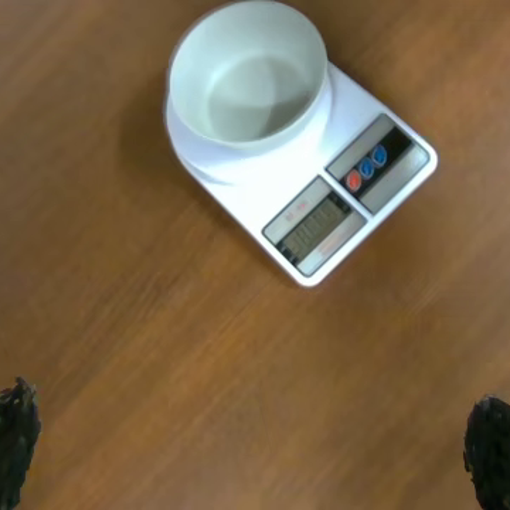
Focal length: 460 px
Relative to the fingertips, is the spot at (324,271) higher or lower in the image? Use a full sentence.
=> The spot at (324,271) is higher in the image.
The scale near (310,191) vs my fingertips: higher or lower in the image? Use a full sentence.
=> The scale near (310,191) is higher in the image.
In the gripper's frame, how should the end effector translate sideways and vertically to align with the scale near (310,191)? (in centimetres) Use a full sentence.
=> The in-plane displacement from the gripper axis to the scale near (310,191) amounts to 4.2 cm to the right and 4.7 cm down.
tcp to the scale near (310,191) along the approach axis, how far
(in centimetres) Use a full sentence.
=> The fingertips would draw level with the scale after a forward move of 29.1 cm.
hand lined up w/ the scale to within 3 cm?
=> No
